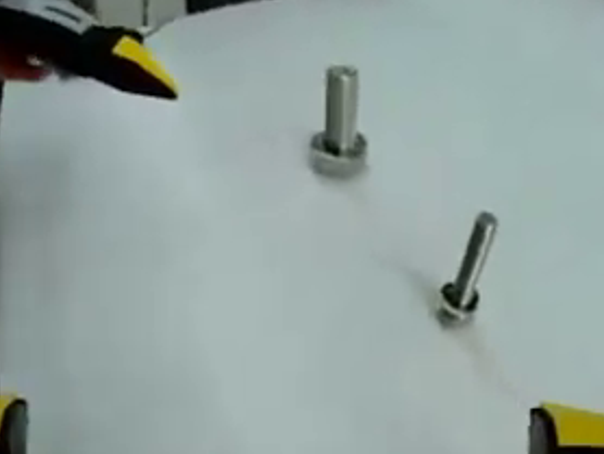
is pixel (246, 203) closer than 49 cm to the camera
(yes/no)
Yes

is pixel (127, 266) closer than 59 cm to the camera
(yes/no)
Yes

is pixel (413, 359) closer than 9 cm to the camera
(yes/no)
No

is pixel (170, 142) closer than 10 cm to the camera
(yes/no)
No

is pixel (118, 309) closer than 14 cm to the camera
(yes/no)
No

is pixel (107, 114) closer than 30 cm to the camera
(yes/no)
No

